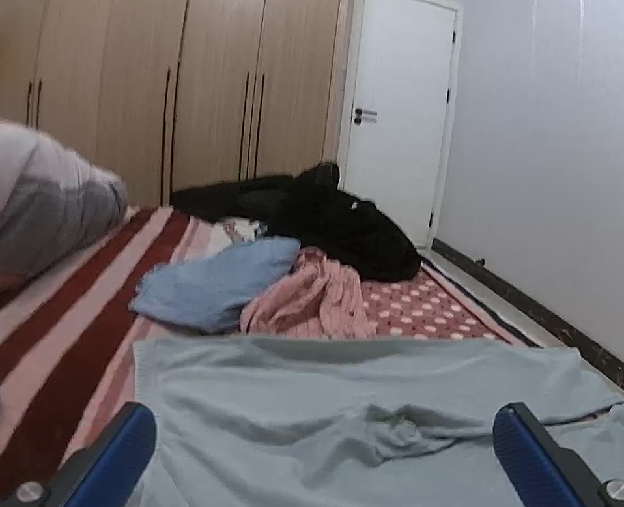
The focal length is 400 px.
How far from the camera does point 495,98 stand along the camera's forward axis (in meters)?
2.324

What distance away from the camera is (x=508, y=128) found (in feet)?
7.314

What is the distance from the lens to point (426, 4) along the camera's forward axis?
2544 mm

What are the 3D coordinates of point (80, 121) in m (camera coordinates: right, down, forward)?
(-1.259, -0.743, 1.835)

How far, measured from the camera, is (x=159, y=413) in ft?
1.186

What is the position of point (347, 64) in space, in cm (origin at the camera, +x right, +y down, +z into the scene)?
(23.9, -134.4, 259.9)

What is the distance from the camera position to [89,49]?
67.90 inches

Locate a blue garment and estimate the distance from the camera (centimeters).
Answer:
(218, 283), 55.2 centimeters

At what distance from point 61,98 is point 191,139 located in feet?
2.683

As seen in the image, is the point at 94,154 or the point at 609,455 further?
the point at 94,154

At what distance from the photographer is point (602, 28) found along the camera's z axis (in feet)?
4.475

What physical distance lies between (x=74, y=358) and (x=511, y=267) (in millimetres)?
2347

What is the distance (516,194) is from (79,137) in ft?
8.310

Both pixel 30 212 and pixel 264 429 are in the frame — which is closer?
pixel 264 429

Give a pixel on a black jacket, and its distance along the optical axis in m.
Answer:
[329, 221], 0.863 m

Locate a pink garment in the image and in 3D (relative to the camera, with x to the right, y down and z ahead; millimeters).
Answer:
(309, 300), at (-3, 66, 563)

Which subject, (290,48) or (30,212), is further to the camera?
(290,48)

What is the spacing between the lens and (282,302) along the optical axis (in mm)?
531

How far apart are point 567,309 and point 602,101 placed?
1.082 metres

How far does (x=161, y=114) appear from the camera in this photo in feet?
6.345
